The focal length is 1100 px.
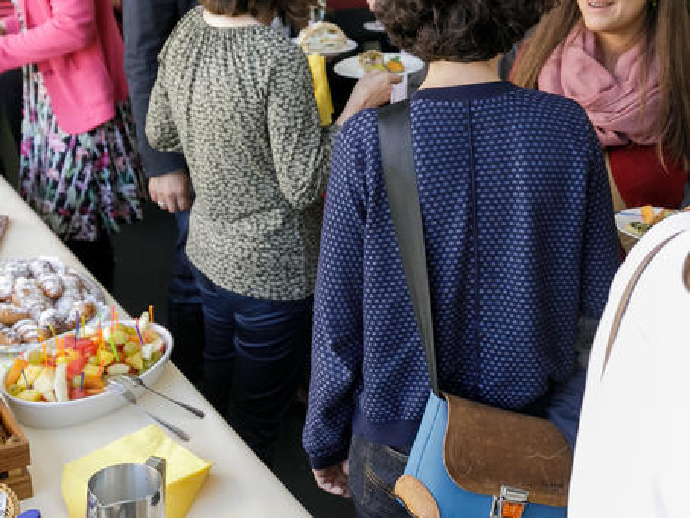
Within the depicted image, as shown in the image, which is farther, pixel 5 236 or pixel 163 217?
pixel 163 217

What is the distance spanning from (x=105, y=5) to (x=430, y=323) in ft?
5.69

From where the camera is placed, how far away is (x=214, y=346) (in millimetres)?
2673

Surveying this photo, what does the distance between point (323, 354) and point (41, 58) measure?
1472mm

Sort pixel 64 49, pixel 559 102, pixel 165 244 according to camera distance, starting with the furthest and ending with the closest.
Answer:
pixel 165 244, pixel 64 49, pixel 559 102

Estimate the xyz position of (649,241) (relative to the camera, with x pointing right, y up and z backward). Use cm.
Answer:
(30, 2, -108)

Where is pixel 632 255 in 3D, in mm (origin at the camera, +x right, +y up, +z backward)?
(292, 3, -1102)

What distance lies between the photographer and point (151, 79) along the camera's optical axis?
279 centimetres

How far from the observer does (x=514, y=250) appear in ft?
5.44

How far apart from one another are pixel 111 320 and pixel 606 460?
1278 millimetres

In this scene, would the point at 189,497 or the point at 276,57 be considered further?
the point at 276,57

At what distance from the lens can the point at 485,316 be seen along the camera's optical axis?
1709 millimetres

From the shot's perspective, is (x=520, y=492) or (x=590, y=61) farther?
(x=590, y=61)

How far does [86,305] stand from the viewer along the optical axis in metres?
2.19

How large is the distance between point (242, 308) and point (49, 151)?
93 centimetres

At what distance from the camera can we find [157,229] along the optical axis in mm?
4463

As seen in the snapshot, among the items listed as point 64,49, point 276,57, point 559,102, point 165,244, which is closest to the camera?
point 559,102

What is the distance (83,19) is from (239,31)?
79 cm

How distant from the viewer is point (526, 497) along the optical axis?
171 centimetres

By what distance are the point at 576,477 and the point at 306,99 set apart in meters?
1.22

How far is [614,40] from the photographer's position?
2298 mm

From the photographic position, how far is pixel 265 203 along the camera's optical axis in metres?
2.38

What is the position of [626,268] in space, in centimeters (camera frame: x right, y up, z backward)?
(29, -1, -111)
